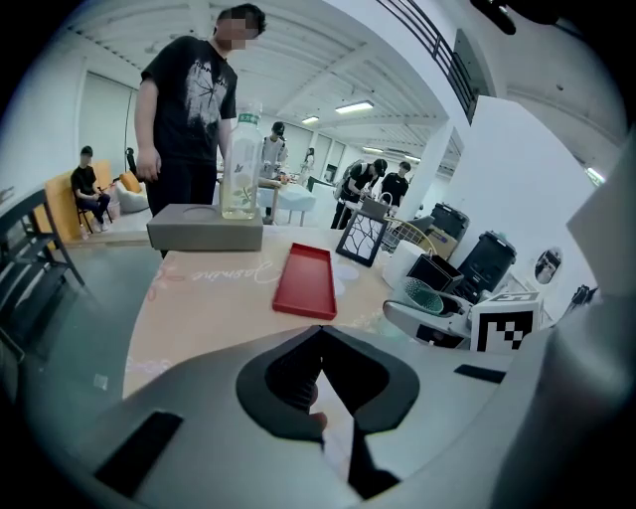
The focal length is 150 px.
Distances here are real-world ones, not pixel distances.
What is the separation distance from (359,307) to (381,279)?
0.444ft

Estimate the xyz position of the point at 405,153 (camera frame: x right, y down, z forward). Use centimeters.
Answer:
(281.5, -325.1, 394.1)

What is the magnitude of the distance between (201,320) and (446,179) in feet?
16.91

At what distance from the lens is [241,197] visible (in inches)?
10.63

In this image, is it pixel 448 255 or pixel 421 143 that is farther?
pixel 421 143

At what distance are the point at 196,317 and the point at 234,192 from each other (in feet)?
0.75

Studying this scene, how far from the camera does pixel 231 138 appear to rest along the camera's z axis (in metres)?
0.21

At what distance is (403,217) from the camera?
86.79 inches

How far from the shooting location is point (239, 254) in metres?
0.30

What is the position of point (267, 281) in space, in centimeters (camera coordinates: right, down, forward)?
(-9.5, 5.2, 26.6)

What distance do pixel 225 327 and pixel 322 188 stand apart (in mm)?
4106

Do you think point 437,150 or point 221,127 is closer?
point 221,127

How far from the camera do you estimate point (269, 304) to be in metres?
0.23

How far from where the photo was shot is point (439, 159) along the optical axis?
5.659ft

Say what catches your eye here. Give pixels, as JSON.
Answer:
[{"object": "black T-shirt", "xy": [189, 108]}]

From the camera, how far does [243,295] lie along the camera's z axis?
8.85 inches

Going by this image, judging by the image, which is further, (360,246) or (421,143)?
(421,143)

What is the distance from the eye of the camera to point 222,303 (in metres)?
0.20
